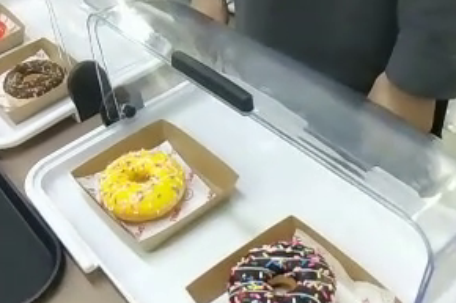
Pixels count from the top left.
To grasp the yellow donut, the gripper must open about 0.087m.
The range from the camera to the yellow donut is 0.608m.
